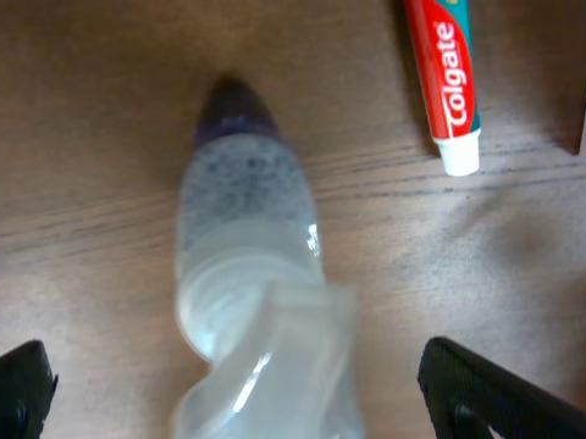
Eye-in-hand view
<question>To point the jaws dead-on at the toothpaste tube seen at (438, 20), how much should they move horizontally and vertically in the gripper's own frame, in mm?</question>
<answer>Right by 88 mm; up by 75 mm</answer>
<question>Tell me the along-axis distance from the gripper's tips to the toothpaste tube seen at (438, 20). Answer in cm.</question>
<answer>About 12.4 cm</answer>
